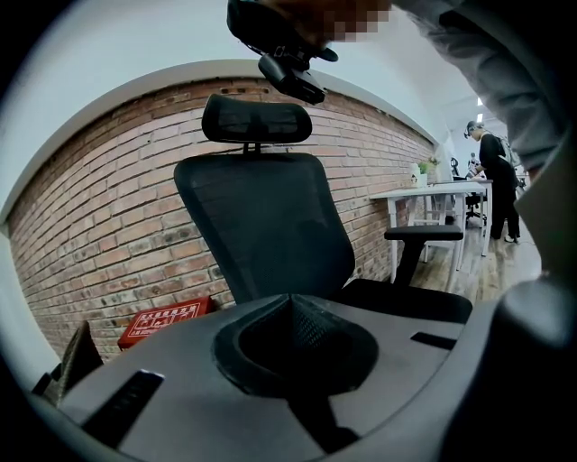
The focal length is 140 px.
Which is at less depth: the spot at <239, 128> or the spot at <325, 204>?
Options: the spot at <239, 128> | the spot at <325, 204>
the spot at <239, 128>
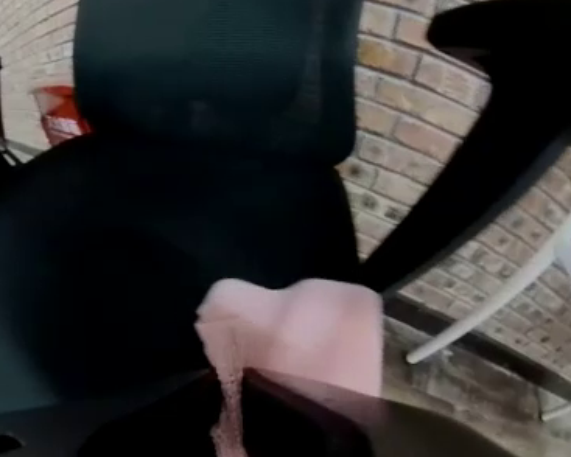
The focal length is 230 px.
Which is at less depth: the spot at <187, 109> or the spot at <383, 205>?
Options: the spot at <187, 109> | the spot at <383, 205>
the spot at <187, 109>
